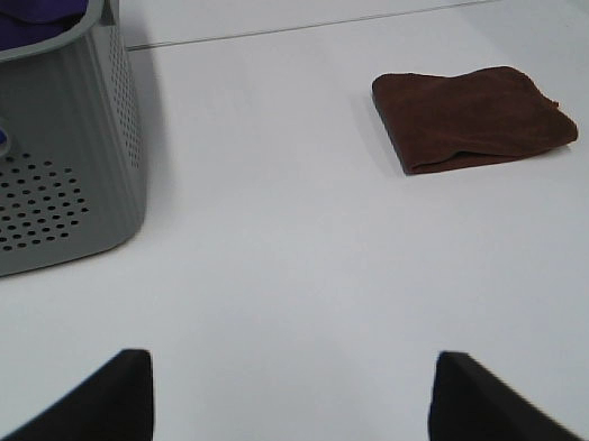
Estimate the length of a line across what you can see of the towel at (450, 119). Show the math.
Physical size ≈ 18.0 cm
Edge pixels: (384, 125), (560, 110)
Size in pixels = sqrt((560 - 384)^2 + (125 - 110)^2) = 177 px
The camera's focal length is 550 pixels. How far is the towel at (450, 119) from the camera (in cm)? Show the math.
Distance from the camera = focal length * physical size / size in pixels = 550 * 18.0 / 177 = 55.9 cm
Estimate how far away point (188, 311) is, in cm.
43.0
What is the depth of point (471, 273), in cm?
45.4
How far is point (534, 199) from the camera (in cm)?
51.0
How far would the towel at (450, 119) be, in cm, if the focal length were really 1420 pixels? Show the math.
Distance from the camera = focal length * physical size / size in pixels = 1420 * 18.0 / 177 = 144.4 cm
